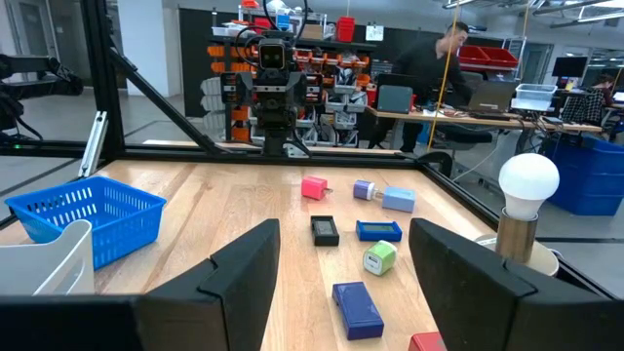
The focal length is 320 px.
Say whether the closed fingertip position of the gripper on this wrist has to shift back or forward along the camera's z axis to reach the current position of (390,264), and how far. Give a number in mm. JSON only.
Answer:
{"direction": "forward", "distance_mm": 275}

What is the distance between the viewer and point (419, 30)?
460.9 cm

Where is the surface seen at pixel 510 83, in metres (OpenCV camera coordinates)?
(1.636, -0.771, 2.603)

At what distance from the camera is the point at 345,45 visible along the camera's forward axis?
2.235m

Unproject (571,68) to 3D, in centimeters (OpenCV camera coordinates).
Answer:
(356.6, -148.2, 431.4)

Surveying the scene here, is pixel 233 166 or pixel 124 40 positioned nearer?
pixel 233 166

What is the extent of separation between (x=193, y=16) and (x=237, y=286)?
15.720ft

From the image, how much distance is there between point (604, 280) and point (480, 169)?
156.9cm

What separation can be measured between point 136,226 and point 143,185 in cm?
23.7

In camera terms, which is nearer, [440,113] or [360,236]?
[360,236]

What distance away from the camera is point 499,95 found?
2.637 meters

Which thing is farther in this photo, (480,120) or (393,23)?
(393,23)

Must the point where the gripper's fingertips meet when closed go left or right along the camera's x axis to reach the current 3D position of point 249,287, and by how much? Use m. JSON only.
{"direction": "left", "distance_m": 0.025}

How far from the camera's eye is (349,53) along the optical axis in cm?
227.4

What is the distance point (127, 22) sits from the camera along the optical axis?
14.683 feet

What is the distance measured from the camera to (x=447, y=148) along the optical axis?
312.2 centimetres

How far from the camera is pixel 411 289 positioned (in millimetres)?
359

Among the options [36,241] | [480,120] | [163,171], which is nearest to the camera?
[36,241]

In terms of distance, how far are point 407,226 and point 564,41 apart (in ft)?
18.990

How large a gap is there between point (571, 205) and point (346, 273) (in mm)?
3110

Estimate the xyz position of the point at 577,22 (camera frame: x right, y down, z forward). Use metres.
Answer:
(3.746, -2.174, 4.438)

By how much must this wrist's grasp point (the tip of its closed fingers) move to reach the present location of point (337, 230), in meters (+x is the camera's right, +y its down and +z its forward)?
(0.025, 0.064, 0.367)

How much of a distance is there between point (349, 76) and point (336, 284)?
2.099 m

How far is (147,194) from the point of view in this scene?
41.6cm

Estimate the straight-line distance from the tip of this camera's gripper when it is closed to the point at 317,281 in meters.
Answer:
0.271

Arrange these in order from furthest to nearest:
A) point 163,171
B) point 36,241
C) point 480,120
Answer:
point 480,120, point 163,171, point 36,241

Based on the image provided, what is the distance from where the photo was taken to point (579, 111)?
15.088 ft
